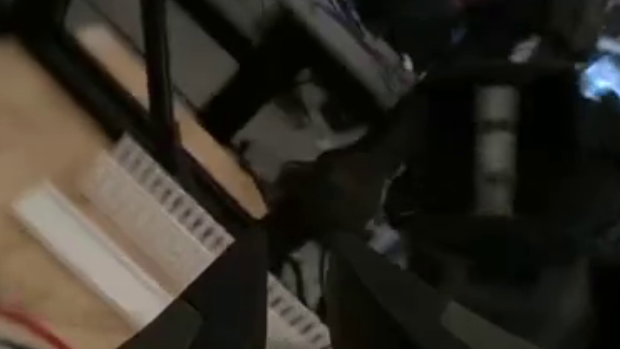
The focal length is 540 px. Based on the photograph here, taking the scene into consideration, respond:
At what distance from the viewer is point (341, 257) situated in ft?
0.305

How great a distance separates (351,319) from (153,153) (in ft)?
1.685

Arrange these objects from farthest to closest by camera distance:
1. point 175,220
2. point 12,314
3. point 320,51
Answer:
point 320,51, point 175,220, point 12,314

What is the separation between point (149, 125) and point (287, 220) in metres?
0.197

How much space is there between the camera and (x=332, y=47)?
3.111 feet

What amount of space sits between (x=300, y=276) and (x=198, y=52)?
0.533m

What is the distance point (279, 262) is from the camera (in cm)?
58.7

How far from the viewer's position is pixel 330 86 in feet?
3.184

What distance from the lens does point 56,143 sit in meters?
0.500

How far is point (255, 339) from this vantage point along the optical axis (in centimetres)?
7.2

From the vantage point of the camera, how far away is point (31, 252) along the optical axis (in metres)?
0.398

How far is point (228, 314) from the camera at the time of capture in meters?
0.069

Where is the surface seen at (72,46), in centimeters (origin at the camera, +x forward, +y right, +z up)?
(60.7, -27.8, 15.0)

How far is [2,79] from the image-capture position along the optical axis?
0.502 metres

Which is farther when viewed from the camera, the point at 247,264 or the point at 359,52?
the point at 359,52

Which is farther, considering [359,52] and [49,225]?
[359,52]

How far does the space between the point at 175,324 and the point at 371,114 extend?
932 millimetres

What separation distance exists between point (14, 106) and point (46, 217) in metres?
0.136

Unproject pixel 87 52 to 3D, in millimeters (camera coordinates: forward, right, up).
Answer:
(627, -268, 147)

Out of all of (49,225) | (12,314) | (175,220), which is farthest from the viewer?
(175,220)

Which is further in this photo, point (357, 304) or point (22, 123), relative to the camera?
point (22, 123)

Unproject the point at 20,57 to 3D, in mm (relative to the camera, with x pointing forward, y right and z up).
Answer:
(549, -311, 125)
